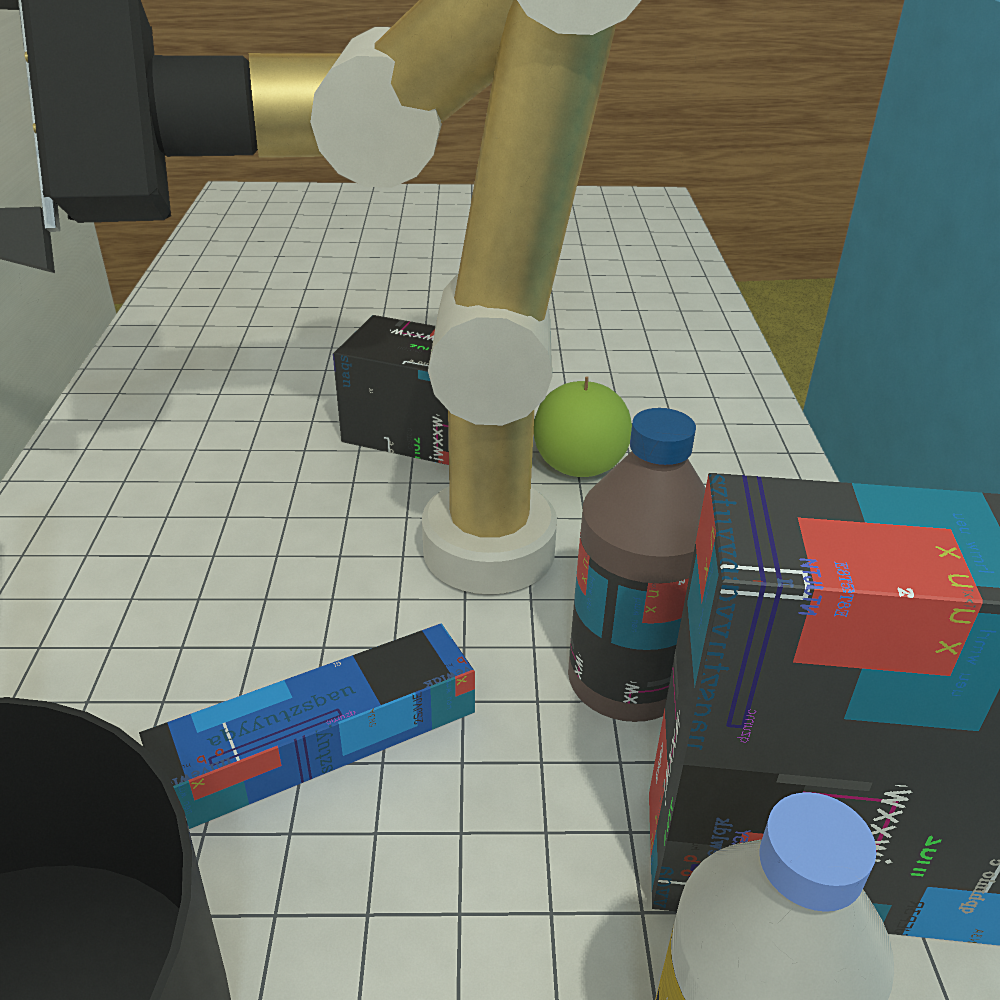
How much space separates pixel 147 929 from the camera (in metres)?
0.420

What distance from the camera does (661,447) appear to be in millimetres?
438

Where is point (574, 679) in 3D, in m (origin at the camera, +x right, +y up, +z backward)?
(0.042, -0.102, -0.536)

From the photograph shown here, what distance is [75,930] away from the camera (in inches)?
16.49

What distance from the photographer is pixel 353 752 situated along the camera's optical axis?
49.3cm

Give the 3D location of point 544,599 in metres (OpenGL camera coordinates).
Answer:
(0.028, -0.064, -0.602)

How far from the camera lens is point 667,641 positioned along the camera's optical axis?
488 millimetres

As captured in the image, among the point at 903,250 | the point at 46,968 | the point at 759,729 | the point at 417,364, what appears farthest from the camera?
the point at 903,250

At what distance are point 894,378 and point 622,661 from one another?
80.1 cm

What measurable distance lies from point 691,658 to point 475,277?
23.6cm

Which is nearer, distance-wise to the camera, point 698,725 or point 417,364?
point 698,725

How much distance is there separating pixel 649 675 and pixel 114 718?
293 millimetres

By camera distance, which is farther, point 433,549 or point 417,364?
point 417,364

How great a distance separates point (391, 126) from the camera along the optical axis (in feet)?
1.624

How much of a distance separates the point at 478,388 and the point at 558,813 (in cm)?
22.7

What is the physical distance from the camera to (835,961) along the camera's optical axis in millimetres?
272

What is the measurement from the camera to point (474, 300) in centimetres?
50.4
